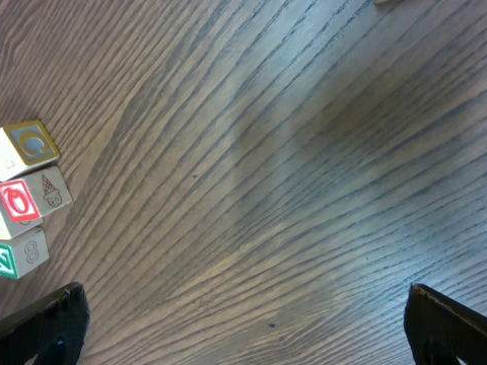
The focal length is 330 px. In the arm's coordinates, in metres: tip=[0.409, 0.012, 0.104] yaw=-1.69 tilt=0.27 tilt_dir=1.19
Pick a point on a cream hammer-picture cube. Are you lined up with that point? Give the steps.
Cream hammer-picture cube: pixel (18, 148)
Where the gripper would land: (294, 177)
Gap right in the image: about -0.177 m
Gap up in the image: about 0.011 m
Image right, in the arm's axes = (cos(yaw), sin(yaw)) = (cos(-1.69), sin(-1.69)) = (-0.119, -0.993)
Image up, in the arm's axes = (-sin(yaw), cos(yaw)) = (0.993, -0.119)
Move = gap right * image right + gap up * image up = -0.177 * (-0.119, -0.993) + 0.011 * (0.993, -0.119) = (0.032, 0.174) m
New position = tip + move = (0.409, 0.012) + (0.032, 0.174) = (0.441, 0.186) m
Length of the move = sqrt(0.032^2 + 0.174^2) = 0.177 m
Lined up (within 0.02 m)? 0.177 >= 0.02, so no
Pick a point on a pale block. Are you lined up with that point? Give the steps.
Pale block: pixel (16, 254)
Where the gripper would land: (294, 177)
Gap right in the image: about -0.206 m
Gap up in the image: about -0.075 m
Image right, in the arm's axes = (cos(yaw), sin(yaw)) = (cos(-1.69), sin(-1.69)) = (-0.119, -0.993)
Image up, in the arm's axes = (-sin(yaw), cos(yaw)) = (0.993, -0.119)
Move = gap right * image right + gap up * image up = -0.206 * (-0.119, -0.993) + (-0.075) * (0.993, -0.119) = (-0.050, 0.213) m
New position = tip + move = (0.409, 0.012) + (-0.050, 0.213) = (0.359, 0.225) m
Length of the move = sqrt((-0.050)^2 + 0.213^2) = 0.219 m
Lined up (within 0.02 m)? 0.219 >= 0.02, so no
